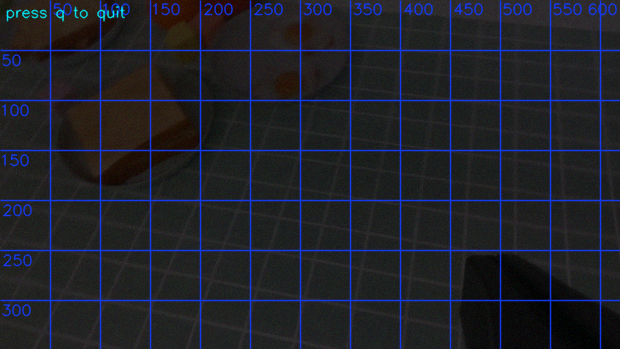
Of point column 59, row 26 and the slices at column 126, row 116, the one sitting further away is point column 59, row 26.
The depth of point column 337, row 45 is 598 mm.
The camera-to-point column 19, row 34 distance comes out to 620 mm.
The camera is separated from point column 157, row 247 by 463 mm.
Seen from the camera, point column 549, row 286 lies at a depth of 93 mm.
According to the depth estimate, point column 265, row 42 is 615 mm from the camera.
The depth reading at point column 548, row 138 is 504 mm.
